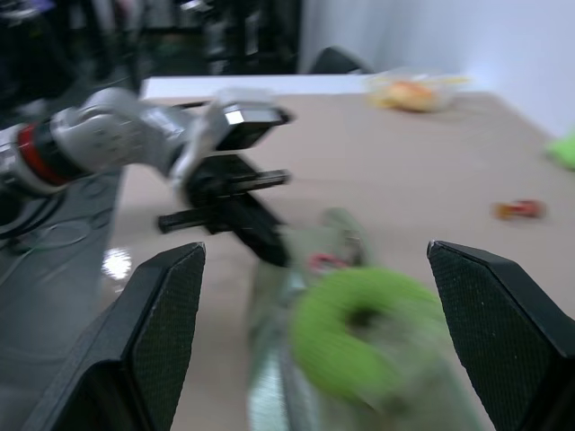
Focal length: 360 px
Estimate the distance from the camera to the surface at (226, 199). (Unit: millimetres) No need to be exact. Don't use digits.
two hundred sixty-six millimetres

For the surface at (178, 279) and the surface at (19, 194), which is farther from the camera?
the surface at (19, 194)

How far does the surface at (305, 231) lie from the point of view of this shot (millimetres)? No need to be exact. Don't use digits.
two hundred twenty-seven millimetres

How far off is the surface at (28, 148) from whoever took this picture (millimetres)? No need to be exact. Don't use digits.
two hundred ninety-one millimetres

